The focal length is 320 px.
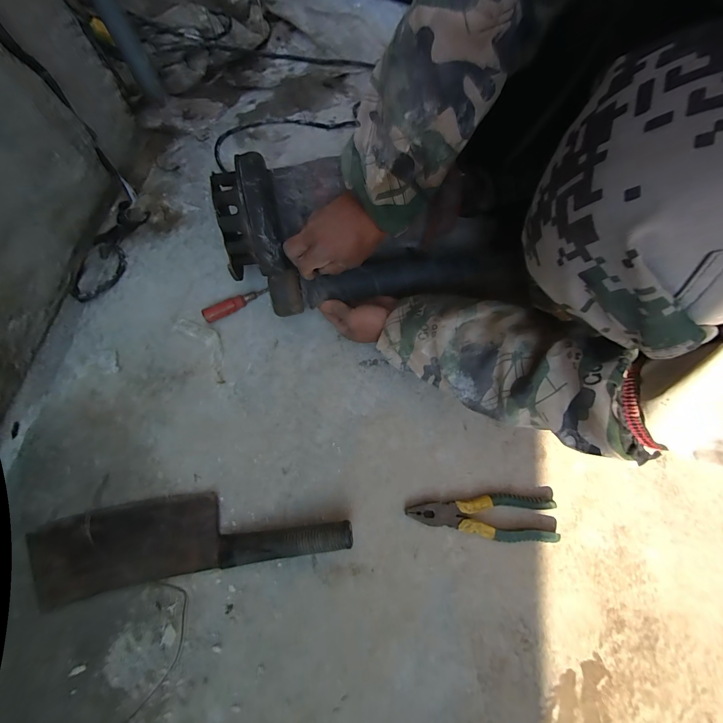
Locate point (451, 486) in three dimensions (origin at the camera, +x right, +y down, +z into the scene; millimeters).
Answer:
(122, 169, 437)

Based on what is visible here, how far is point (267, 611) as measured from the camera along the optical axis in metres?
0.39

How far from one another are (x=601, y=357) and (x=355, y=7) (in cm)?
98.1

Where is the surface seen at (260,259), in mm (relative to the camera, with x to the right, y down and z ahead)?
(-131, -133, 417)

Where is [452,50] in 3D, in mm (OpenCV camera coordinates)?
(70, -239, 247)

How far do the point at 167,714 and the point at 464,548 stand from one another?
37.9 centimetres

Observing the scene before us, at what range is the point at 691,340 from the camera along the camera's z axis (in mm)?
168

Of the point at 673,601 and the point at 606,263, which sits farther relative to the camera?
the point at 673,601

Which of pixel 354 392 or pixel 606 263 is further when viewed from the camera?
pixel 354 392

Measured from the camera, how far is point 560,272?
0.602ft

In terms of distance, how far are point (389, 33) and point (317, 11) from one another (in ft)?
0.61

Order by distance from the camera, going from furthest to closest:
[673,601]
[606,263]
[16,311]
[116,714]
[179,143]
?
[179,143] → [16,311] → [673,601] → [116,714] → [606,263]

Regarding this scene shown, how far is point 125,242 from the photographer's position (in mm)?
534

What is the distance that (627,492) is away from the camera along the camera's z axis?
1.435 feet

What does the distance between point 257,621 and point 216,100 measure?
0.93m

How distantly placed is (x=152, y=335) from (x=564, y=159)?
1.758ft

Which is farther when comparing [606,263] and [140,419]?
[140,419]

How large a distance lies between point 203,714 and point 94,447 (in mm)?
340

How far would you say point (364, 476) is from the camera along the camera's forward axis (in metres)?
0.44

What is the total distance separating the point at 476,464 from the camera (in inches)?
17.71

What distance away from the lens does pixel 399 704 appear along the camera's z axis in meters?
0.36

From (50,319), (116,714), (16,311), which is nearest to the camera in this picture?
(116,714)

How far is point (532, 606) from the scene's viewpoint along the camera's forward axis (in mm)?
396
